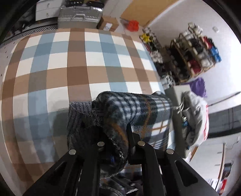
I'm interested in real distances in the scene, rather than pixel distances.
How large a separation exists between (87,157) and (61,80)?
0.212 m

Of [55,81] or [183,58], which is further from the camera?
[183,58]

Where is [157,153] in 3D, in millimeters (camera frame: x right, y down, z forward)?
(35, 47, 74)

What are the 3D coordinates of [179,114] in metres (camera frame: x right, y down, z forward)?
(0.270, 0.050, 0.371)

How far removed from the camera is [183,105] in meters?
0.372

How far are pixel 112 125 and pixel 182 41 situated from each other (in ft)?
5.275

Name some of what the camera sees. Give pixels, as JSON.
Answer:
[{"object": "cardboard box", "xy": [109, 24]}, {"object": "wooden rack", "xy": [195, 49]}, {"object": "silver suitcase", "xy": [79, 15]}, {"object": "desk", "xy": [78, 63]}, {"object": "dark plaid fleece garment", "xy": [135, 111]}]

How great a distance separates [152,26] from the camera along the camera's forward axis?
1.363m

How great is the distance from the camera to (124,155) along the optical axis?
0.079 m

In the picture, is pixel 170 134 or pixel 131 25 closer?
pixel 170 134

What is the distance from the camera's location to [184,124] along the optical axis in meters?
0.343

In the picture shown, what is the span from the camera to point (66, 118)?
7.26 inches

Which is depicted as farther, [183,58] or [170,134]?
[183,58]

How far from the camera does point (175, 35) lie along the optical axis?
1.097 metres

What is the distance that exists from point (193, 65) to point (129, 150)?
1.411 m

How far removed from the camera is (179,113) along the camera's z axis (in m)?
0.369

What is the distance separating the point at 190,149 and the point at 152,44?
154.9 centimetres

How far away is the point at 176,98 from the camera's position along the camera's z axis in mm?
388
